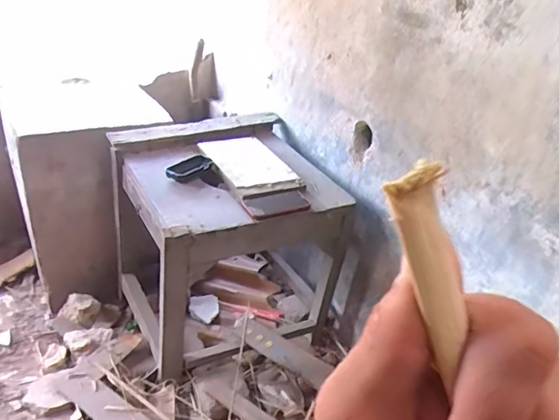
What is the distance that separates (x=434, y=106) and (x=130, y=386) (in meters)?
0.860

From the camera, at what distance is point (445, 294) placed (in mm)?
129

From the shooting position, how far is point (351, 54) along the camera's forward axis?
3.468ft

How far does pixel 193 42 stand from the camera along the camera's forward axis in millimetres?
1819

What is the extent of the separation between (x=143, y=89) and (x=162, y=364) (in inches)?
37.31

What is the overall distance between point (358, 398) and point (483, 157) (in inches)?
30.68

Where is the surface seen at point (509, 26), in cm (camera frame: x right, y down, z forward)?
(35.1, -28.0, 74.1)

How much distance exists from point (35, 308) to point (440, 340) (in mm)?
1344

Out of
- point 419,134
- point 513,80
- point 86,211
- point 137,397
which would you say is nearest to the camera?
point 513,80

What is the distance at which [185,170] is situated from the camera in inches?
40.77

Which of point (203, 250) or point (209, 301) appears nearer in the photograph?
point (203, 250)

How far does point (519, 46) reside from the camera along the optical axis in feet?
2.406

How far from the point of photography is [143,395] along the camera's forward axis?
1.049m

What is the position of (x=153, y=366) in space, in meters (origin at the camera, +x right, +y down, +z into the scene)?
(-0.282, 0.352, 1.091)

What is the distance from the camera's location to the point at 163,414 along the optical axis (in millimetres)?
1022

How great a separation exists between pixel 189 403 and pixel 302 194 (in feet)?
1.714

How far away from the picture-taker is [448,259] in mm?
127

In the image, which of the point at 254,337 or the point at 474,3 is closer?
the point at 474,3

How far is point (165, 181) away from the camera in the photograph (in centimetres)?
105.5

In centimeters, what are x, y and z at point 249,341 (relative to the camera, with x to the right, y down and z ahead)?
(-7.1, 31.5, 116.4)

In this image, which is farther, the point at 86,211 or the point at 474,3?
the point at 86,211

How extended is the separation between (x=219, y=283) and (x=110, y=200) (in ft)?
1.306

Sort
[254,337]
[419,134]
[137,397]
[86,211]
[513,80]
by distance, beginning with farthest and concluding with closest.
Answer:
[86,211] → [254,337] → [137,397] → [419,134] → [513,80]
